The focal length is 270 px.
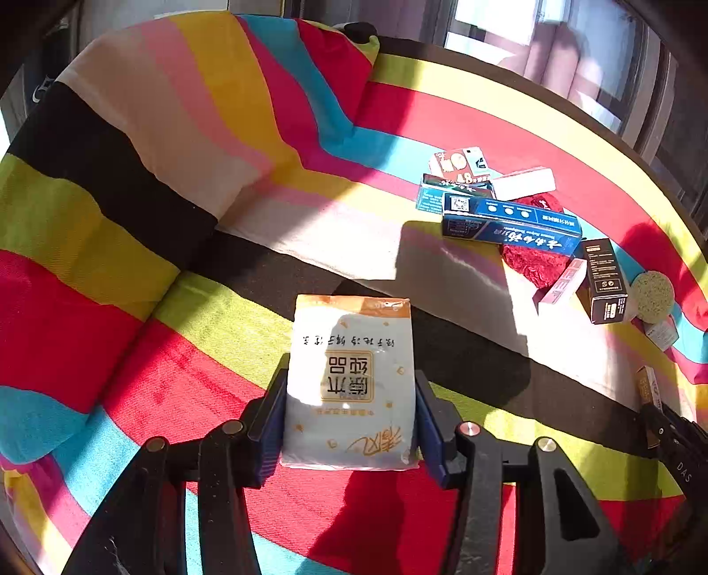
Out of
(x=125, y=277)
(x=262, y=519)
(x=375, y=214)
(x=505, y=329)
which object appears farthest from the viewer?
(x=375, y=214)

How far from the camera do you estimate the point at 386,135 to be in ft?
0.882

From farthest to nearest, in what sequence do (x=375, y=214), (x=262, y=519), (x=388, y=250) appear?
1. (x=375, y=214)
2. (x=388, y=250)
3. (x=262, y=519)

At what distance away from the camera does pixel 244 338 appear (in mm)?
125

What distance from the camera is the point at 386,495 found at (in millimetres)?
90

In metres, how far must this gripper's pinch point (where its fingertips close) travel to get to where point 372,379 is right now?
0.036

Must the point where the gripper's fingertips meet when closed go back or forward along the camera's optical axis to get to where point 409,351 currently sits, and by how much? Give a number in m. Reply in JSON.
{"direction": "back", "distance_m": 0.028}

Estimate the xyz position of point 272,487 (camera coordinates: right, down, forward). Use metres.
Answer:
(-0.031, 0.072, 0.087)

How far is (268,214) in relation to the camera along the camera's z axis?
0.607 ft

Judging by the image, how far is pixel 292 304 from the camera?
5.54 inches

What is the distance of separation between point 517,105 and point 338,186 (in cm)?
21.9

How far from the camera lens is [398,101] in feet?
0.805

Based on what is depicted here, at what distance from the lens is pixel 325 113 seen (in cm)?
23.0

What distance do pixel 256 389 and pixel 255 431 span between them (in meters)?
0.043

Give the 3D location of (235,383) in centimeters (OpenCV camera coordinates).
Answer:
(-5.1, 3.5, 11.1)

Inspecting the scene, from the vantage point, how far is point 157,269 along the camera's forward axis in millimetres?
121

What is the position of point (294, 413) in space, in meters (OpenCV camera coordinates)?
(-0.021, 0.041, 0.095)

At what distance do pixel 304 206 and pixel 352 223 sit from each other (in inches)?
1.59

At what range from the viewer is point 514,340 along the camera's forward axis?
0.143 metres

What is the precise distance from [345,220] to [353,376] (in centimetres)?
12.6

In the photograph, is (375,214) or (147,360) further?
(375,214)

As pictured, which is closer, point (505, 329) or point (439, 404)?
point (439, 404)

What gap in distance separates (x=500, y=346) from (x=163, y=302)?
0.193 metres

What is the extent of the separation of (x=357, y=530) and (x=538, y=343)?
0.148 m

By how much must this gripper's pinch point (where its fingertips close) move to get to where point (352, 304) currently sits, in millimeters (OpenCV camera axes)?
(1, -35, -16)

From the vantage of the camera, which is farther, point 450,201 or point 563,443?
point 450,201

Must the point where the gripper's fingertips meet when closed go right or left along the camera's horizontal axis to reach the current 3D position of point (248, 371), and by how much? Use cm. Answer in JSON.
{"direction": "left", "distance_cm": 4.6}
